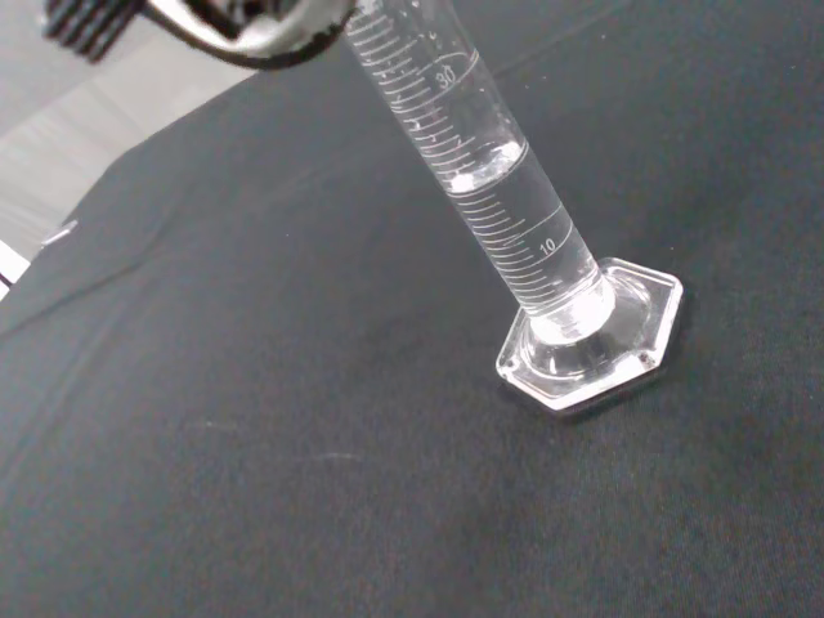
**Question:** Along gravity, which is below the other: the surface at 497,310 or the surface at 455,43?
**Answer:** the surface at 497,310

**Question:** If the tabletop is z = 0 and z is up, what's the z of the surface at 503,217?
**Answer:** 61 millimeters

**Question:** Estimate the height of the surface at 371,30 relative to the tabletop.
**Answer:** 122 millimeters

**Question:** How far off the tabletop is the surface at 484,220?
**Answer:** 62 millimeters

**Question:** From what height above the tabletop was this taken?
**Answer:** 166 millimeters

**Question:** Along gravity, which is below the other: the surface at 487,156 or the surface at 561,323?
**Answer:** the surface at 561,323

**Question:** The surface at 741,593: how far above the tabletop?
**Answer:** 0 millimeters

